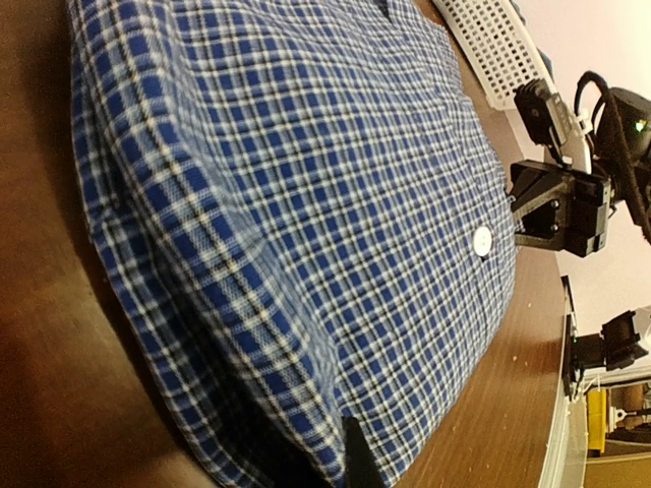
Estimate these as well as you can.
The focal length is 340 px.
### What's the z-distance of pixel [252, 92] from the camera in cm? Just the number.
8.4

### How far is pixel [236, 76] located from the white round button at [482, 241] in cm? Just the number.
12.2

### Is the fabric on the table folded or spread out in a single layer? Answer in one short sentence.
The fabric is folded, with layers showing at its edge.

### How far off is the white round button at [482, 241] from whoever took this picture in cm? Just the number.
14.7

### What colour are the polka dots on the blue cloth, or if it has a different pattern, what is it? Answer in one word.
Checked

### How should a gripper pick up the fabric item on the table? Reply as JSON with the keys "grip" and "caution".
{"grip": "pinch the layers together at an edge and lift slowly", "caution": "keep the layers together so it does not come unfolded"}

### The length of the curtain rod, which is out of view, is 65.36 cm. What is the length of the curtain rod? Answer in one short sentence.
The curtain rod is 65.36 cm long.

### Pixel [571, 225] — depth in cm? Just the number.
24.3

